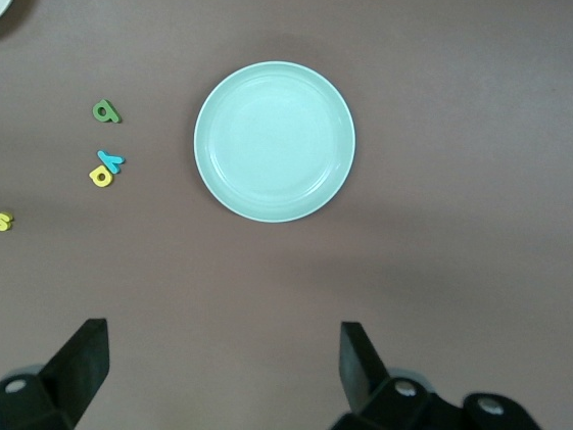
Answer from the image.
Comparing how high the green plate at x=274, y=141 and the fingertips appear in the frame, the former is higher.
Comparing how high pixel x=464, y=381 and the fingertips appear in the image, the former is lower.
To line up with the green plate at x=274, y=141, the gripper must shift right.
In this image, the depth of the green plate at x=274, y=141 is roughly 20 in.
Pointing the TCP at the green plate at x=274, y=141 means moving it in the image up.
